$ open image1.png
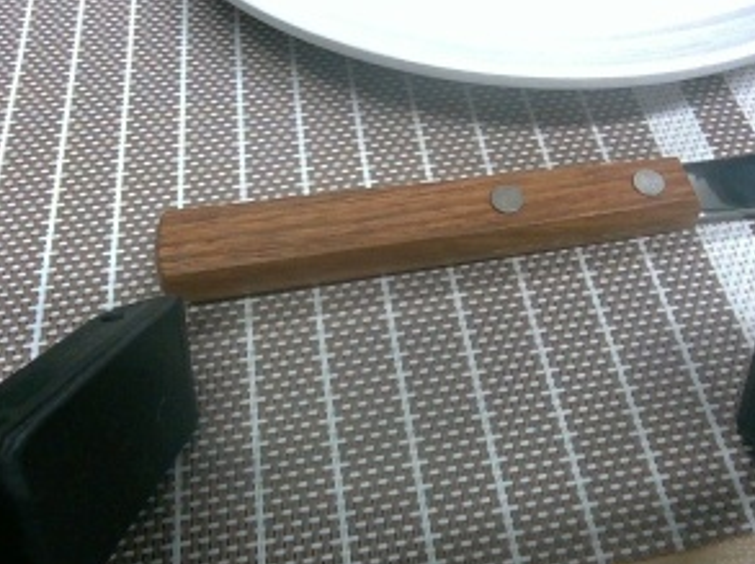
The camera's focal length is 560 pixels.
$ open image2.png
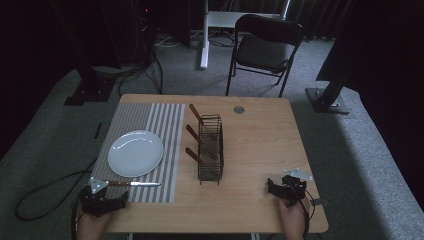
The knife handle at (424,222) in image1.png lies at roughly 4 in from the camera.
